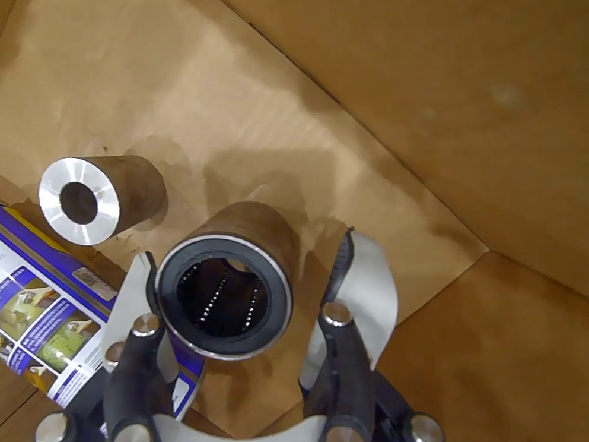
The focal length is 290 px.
If you crop this photo from the bottom edge upward, is the bare metal sleeve at (98, 199) the last of the two to be cut away, compared with the black bore at (225, 299)?
yes

With the camera turned upside down around its lens axis, which side of the bare metal sleeve at (98, 199) would the black bore at (225, 299) be on, left or right?
left

If the arm picks up the bare metal sleeve at (98, 199) and sets it down on the black bore at (225, 299), is its sideways motion in the image leftward?
no

If the robot collected items in top-down order as shown in the photo, which of the black bore at (225, 299) or the bare metal sleeve at (98, 199) would be collected earlier?
the bare metal sleeve

